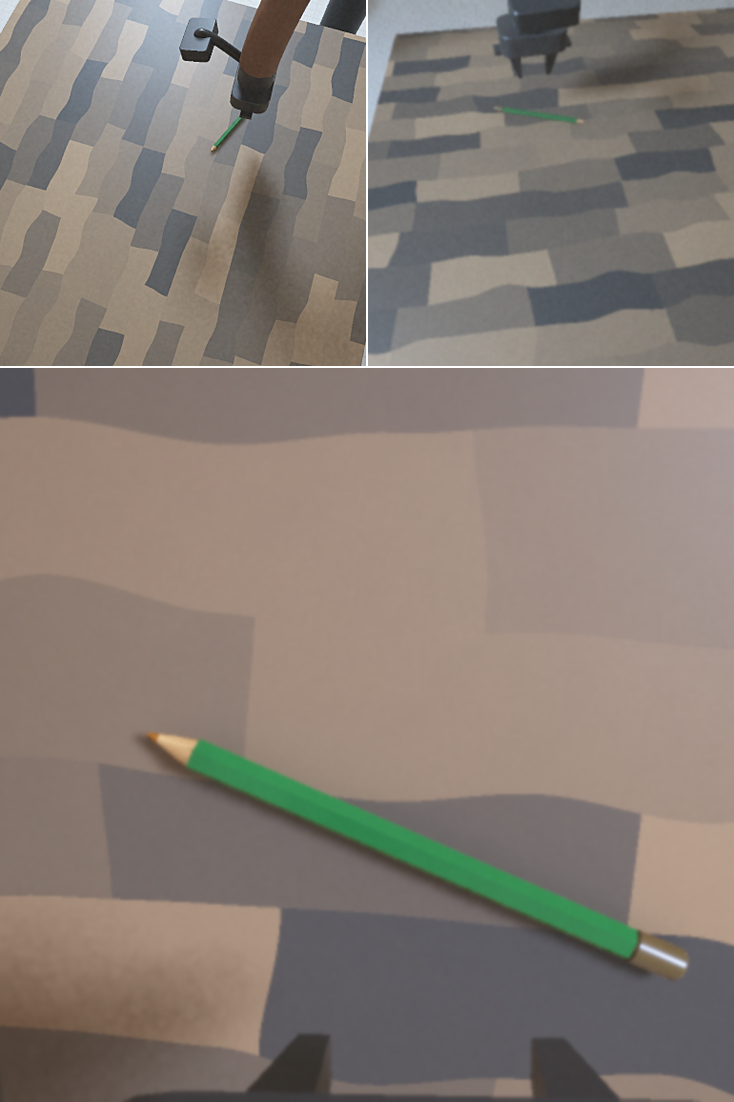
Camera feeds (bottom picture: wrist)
The hand-frame displacement from the fingertips to the pencil is 0.1 cm to the left, 1.4 cm up and 6.2 cm forward.
